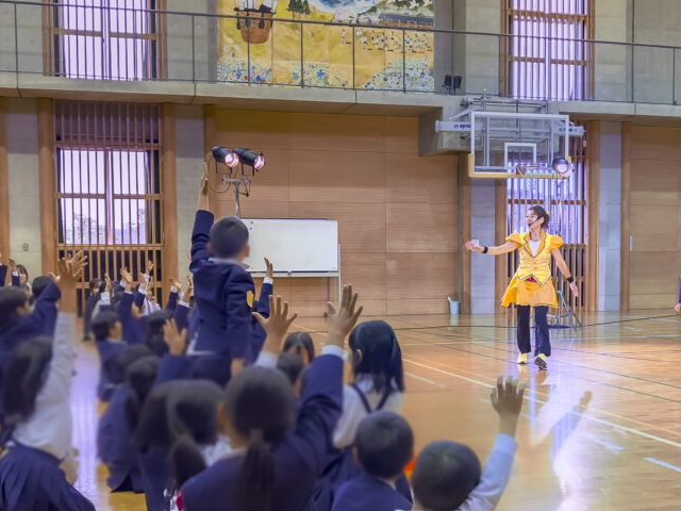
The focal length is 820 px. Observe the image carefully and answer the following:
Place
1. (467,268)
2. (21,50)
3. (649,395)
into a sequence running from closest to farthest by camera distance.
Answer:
1. (649,395)
2. (21,50)
3. (467,268)

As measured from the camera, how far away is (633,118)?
1365 centimetres

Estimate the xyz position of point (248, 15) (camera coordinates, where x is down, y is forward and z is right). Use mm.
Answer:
(-3408, 11883, -1316)

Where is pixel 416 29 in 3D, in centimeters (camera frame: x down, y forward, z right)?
(-330, 1230, 111)

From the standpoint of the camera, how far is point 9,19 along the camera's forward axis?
11.0 m

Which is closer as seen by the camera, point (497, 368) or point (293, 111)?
point (497, 368)

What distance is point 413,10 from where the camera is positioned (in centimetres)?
1306

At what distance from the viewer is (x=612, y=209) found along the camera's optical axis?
14.0m

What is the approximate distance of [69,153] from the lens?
1148 cm

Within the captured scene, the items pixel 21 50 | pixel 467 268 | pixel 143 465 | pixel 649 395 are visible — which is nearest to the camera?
pixel 143 465

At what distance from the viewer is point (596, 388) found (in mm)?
6665

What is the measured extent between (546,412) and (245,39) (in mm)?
8257

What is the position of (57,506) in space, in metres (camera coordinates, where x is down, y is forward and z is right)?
(0.98, 3.12, -1.10)

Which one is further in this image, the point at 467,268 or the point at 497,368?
the point at 467,268

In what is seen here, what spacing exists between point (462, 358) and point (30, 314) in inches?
266

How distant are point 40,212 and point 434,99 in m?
5.85

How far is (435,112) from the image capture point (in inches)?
497

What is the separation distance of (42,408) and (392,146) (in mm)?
12056

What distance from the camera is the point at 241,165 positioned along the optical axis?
449 inches

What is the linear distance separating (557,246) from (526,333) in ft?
2.83

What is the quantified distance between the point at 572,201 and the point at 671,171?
2.00 meters

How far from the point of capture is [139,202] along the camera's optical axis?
11.7 meters

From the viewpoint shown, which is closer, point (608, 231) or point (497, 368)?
point (497, 368)
